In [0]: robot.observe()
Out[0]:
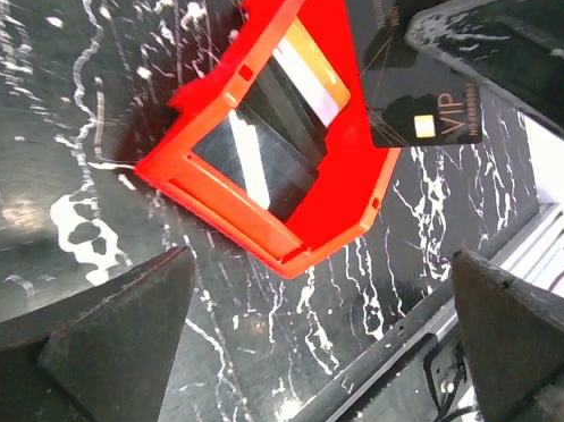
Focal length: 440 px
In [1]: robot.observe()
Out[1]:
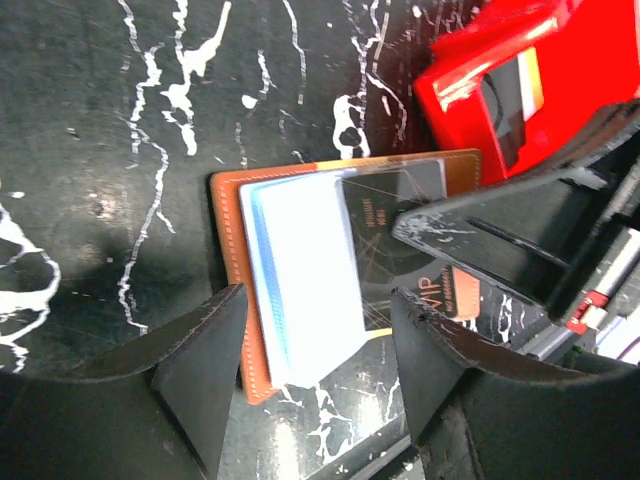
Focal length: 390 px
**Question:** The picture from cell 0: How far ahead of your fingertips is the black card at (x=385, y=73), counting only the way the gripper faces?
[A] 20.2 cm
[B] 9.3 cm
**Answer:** B

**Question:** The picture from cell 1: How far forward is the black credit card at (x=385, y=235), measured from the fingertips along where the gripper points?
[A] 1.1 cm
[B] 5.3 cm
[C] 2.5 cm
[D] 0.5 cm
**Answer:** B

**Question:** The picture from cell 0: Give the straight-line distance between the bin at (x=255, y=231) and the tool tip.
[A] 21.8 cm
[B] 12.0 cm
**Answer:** B

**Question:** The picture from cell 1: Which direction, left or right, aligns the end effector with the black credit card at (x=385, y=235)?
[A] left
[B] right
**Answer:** B

